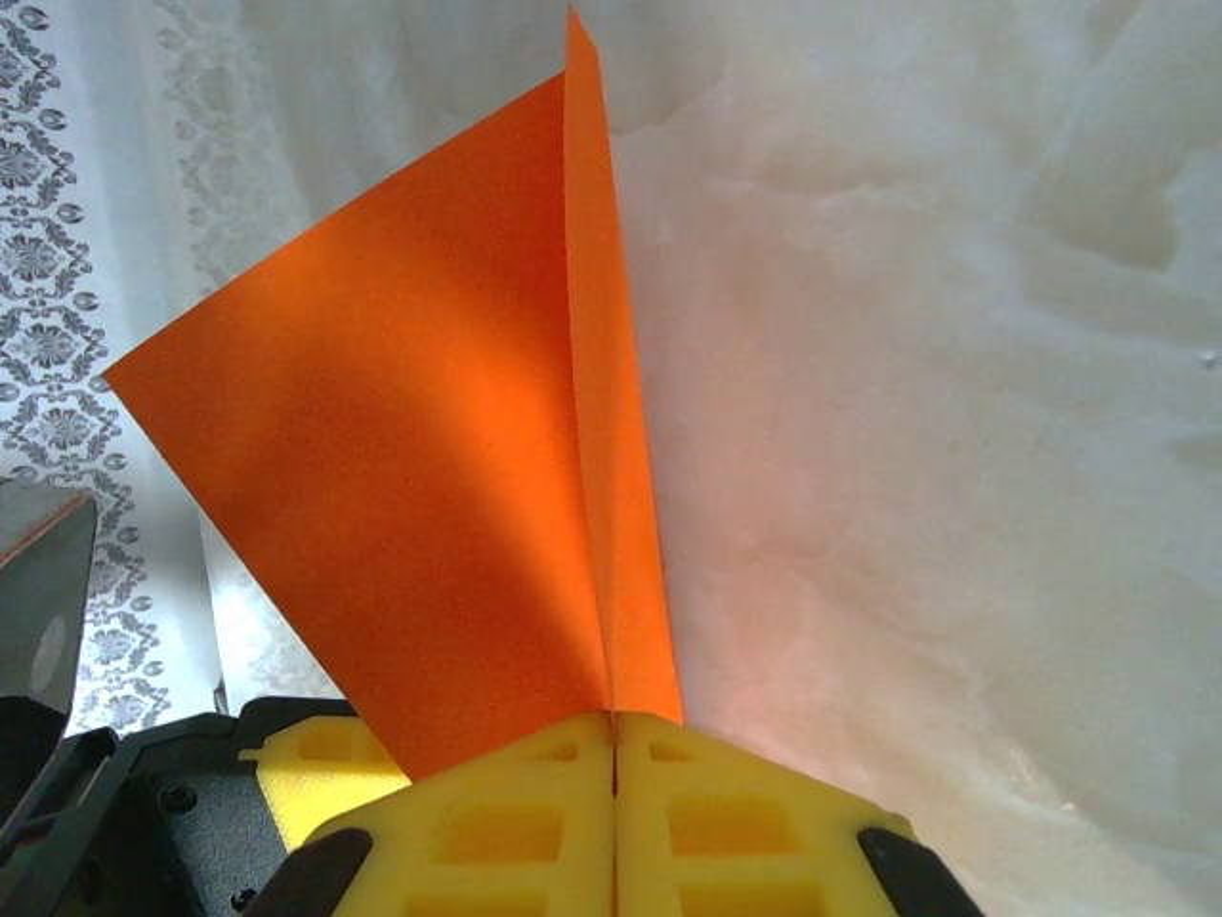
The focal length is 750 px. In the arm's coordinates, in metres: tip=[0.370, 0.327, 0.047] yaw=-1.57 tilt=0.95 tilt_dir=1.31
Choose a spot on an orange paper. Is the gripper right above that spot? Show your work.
Orange paper: pixel (396, 411)
Going straight down, the gripper lands at: (797, 667)
Offset right in the picture ≈ -0.051 m
Offset up in the picture ≈ 0.036 m
Picture right, in the arm's axes = (cos(yaw), sin(yaw)) = (cos(-1.57), sin(-1.57)) = (0.001, -1.000)
Picture up, in the arm's axes = (-sin(yaw), cos(yaw)) = (1.000, 0.001)
Move = offset right × picture right + offset up × picture up = -0.051 × (0.001, -1.000) + 0.036 × (1.000, 0.001) = (0.036, 0.051) m
Target = tip + move = (0.370, 0.327) + (0.036, 0.051) = (0.406, 0.378) m
Distance to move = √(0.036² + 0.051²) = 0.062 m
Lined up (within 0.02 m)? 0.062 ≥ 0.02, so no
